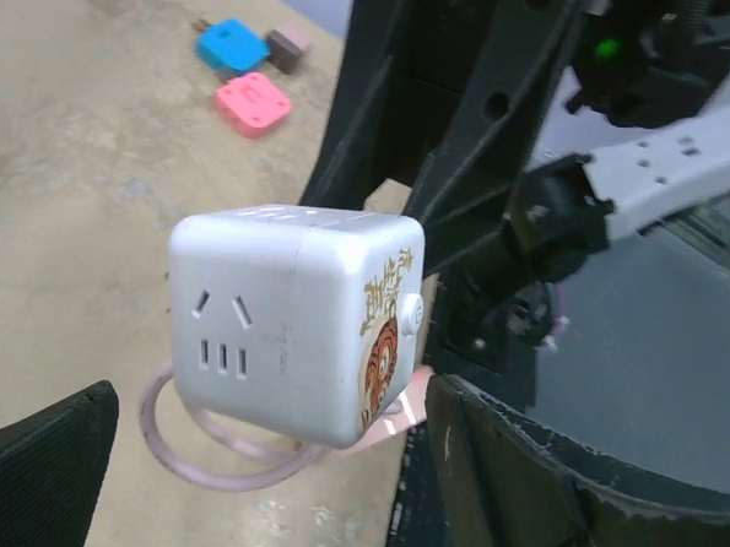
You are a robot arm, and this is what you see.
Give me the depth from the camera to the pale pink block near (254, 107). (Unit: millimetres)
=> 493 mm.
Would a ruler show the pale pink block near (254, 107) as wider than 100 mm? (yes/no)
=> No.
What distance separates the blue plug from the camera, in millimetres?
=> 516 mm.
